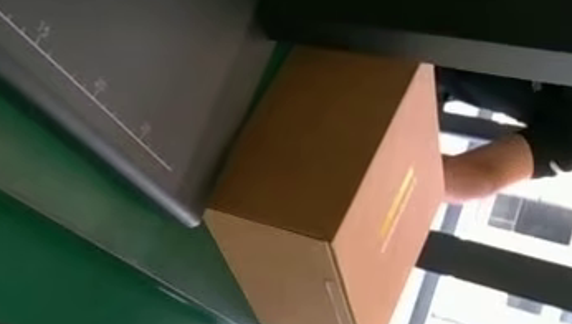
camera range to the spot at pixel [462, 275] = 3498 millimeters.
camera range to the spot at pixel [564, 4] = 436 millimeters.
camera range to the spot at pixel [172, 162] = 462 millimeters.
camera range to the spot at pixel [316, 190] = 534 millimeters.
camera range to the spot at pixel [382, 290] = 646 millimeters.
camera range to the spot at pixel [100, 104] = 387 millimeters.
